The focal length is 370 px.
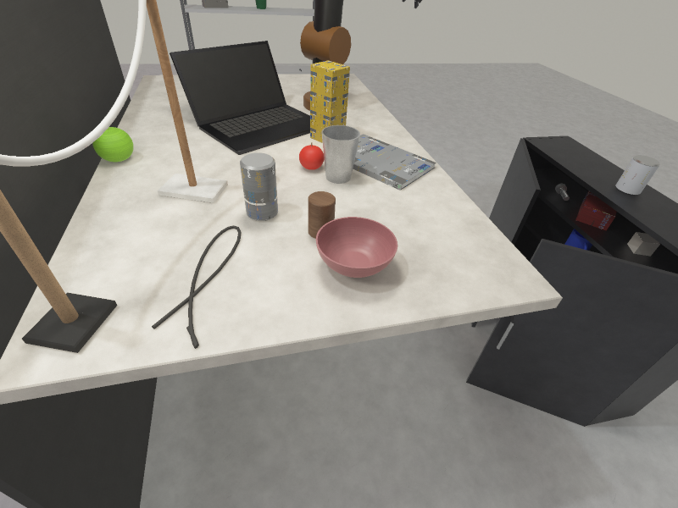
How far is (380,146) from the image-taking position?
3.347ft

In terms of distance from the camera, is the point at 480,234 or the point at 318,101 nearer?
the point at 480,234

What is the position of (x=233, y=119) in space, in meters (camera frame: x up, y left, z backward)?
(0.407, 0.320, -1.113)

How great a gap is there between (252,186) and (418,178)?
434mm

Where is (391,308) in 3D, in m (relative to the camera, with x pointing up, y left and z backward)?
(-0.088, -0.086, -0.593)

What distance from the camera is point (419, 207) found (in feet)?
2.702

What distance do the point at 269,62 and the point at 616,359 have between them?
142.4cm

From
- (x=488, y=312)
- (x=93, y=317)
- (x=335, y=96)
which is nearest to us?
(x=93, y=317)

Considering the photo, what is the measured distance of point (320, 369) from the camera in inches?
57.62

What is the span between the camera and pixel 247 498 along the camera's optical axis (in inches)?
44.01

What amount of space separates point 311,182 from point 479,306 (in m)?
0.480

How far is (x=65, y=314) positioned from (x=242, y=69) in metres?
0.907

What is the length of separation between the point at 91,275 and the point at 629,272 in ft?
3.952

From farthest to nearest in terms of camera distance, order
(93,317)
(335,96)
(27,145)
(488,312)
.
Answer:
1. (335,96)
2. (27,145)
3. (488,312)
4. (93,317)

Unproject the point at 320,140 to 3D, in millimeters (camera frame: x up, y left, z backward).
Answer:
(324, 52, -1050)

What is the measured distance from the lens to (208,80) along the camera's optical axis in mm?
1069

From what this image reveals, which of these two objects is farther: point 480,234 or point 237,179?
point 237,179

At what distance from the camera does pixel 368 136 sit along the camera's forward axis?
1068 mm

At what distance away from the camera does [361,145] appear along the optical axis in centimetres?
102.1

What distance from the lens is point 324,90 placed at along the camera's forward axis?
95.5cm

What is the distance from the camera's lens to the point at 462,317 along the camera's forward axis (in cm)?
59.9

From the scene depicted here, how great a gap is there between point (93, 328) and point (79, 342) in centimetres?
2.7

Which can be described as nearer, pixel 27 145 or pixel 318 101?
pixel 27 145
